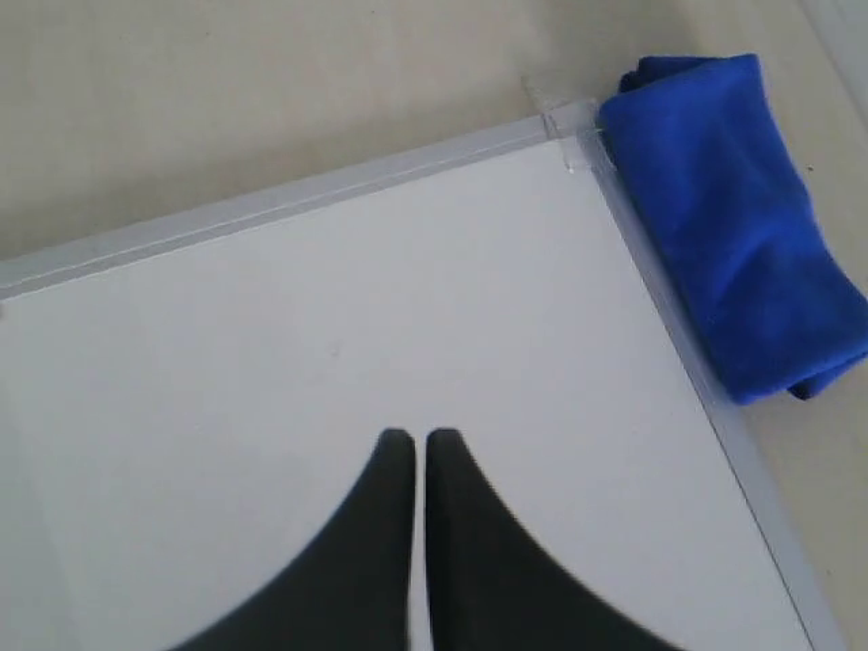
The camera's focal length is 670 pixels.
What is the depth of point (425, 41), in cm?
31.1
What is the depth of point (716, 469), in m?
0.288
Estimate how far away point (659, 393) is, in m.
0.292
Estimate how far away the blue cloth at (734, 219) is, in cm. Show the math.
Actual size ≈ 16.1 cm
Edge pixels: (662, 58), (814, 394)
Apparent size = √((814 - 662)² + (394 - 58)²) = 369 px
Distance = focal length · actual size / apparent size = 670 · 16.1 / 369 = 29.2 cm
